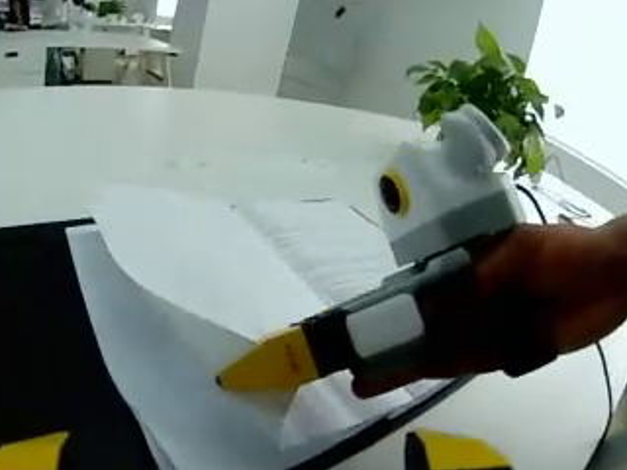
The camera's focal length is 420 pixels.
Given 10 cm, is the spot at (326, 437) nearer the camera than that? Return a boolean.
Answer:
false
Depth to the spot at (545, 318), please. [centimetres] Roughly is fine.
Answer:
19 cm
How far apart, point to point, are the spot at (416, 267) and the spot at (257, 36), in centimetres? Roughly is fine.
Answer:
301 cm
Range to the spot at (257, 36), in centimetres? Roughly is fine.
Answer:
281 cm
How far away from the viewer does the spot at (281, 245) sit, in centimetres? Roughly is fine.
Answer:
42 cm
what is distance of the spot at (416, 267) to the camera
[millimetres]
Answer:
229 mm
